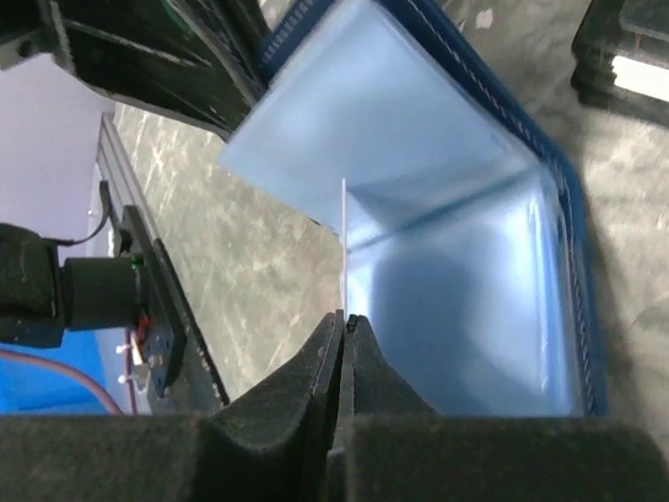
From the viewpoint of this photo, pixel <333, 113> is fifteen centimetres away.
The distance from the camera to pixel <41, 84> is sixty-three centimetres.
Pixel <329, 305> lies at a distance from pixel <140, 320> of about twenty-eight centimetres.
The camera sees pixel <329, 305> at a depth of twenty-four centimetres.
